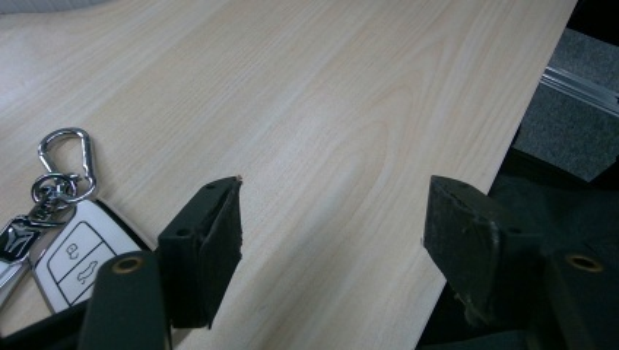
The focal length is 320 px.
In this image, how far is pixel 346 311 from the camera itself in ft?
0.425

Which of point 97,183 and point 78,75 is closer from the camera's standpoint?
point 97,183

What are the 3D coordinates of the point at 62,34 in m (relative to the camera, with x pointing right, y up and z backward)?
(-0.147, 0.084, -0.187)

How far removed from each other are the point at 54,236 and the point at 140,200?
1.34 inches

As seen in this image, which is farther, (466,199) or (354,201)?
(354,201)

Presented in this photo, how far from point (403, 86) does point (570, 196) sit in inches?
7.89

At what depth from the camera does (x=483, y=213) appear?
0.244 feet

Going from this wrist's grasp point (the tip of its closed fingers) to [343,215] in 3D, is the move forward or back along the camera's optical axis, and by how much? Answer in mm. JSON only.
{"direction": "forward", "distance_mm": 34}

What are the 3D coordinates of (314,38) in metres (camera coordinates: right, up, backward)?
(0.003, 0.085, -0.195)

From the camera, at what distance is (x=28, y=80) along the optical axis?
6.73 inches

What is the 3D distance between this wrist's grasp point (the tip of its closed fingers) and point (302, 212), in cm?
3.7

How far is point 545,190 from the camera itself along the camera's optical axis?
0.897 ft

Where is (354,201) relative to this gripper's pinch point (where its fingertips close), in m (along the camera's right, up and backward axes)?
(0.011, -0.005, -0.037)

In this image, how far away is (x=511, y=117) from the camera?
6.89 inches

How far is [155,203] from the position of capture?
5.72 inches

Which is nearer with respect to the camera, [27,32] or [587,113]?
[27,32]

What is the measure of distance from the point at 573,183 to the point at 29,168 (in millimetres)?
474

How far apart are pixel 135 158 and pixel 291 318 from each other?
10.6cm

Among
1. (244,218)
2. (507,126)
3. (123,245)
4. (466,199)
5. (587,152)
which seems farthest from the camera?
(587,152)

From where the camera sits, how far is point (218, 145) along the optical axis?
0.160 metres

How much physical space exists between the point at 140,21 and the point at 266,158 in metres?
0.126

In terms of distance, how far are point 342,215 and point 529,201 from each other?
198 millimetres

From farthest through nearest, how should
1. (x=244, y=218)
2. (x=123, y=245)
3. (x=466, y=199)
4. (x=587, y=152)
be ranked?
(x=587, y=152) → (x=244, y=218) → (x=123, y=245) → (x=466, y=199)

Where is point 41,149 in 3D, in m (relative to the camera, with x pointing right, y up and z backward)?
(-0.128, 0.012, -0.150)

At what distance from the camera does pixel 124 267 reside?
0.213 ft

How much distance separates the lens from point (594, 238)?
238mm

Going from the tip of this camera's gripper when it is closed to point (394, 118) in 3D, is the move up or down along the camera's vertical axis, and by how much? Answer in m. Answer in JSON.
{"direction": "up", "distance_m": 0.038}
